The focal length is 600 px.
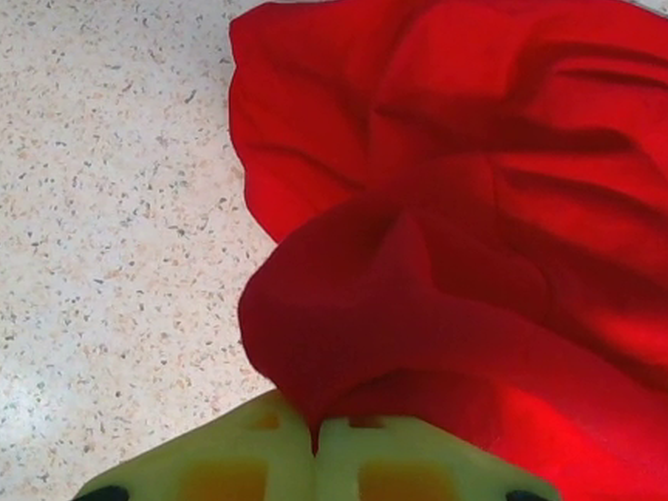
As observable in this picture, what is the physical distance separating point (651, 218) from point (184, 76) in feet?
0.719

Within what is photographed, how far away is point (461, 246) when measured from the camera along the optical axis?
9.48 inches

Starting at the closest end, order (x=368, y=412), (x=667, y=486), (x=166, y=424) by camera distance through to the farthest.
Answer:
(x=368, y=412) → (x=667, y=486) → (x=166, y=424)

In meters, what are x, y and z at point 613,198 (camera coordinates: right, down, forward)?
(0.116, -0.022, 0.253)

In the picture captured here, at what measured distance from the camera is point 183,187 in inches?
11.16

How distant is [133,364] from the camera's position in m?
0.280

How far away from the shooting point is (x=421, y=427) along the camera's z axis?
79mm

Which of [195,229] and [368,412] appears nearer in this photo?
[368,412]

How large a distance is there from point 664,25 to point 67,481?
0.337 meters

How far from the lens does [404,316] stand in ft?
0.348

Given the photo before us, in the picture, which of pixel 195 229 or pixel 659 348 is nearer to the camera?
pixel 659 348

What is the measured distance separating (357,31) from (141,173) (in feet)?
0.403

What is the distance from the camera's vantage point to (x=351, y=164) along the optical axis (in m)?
0.266

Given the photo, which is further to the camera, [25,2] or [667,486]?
[25,2]

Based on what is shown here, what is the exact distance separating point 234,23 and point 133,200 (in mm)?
97

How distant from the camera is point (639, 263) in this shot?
25.0 cm

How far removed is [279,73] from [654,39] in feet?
0.547

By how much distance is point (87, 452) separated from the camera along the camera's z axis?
10.97 inches

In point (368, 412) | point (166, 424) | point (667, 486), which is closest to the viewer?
point (368, 412)

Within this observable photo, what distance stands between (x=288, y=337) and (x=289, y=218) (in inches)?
6.97

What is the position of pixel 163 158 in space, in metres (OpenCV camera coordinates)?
(-0.083, -0.045, 0.285)

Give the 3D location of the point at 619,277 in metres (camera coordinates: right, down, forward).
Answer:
(0.115, 0.011, 0.248)

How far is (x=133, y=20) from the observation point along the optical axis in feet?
0.953
